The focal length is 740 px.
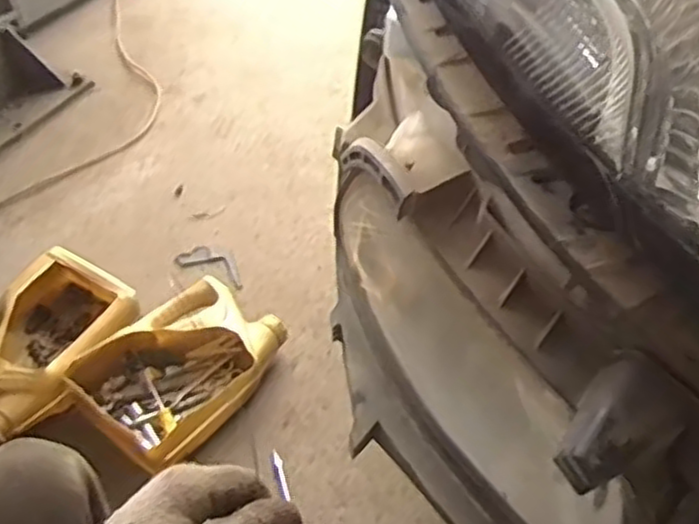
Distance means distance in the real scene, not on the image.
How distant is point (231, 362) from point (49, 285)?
374mm

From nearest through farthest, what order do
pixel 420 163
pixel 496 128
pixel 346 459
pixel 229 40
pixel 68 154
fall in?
pixel 496 128 → pixel 420 163 → pixel 346 459 → pixel 68 154 → pixel 229 40

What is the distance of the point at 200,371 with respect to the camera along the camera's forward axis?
118.2 cm

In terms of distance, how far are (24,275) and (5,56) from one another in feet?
2.16

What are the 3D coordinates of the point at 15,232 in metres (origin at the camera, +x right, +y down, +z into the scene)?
(-0.660, -0.058, 1.462)

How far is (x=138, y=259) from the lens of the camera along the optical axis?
1397 mm

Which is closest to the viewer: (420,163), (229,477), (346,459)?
(420,163)

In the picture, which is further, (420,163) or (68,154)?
(68,154)

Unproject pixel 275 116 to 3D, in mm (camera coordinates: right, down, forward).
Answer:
(-162, -318, 1619)

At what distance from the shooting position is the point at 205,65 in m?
1.78

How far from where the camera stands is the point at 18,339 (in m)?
1.24

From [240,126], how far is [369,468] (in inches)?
34.01

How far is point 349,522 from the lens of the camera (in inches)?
40.55

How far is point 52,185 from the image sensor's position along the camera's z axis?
1.52m

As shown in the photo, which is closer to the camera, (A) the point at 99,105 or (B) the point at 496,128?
(B) the point at 496,128

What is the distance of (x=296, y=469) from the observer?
1.07 meters

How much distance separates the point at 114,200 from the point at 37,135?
0.29 meters

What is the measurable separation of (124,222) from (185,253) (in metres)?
0.19

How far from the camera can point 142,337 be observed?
1.17 meters

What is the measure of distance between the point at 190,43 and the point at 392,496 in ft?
4.08

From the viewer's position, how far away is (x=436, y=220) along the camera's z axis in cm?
33.9

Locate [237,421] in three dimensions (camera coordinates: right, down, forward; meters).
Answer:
(-0.172, 0.245, 1.138)

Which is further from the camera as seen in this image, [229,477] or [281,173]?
[281,173]
